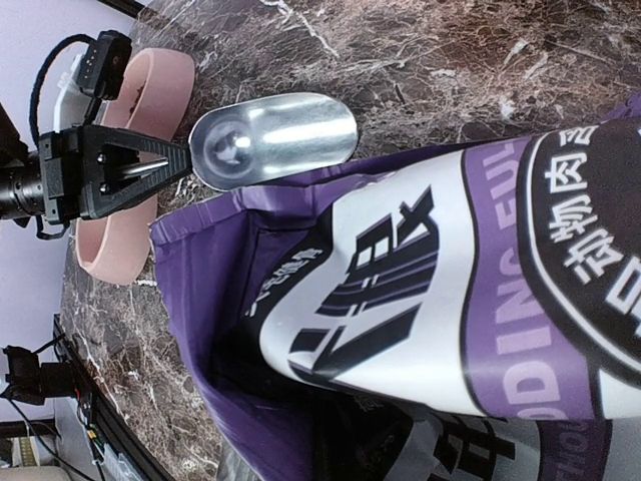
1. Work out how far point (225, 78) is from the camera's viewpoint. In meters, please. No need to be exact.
0.31 m
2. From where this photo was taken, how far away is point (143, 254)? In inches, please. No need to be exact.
14 in
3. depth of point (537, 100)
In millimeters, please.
149 mm
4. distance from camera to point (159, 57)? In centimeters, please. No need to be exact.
33 cm
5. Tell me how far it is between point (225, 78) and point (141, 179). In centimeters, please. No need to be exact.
16 cm
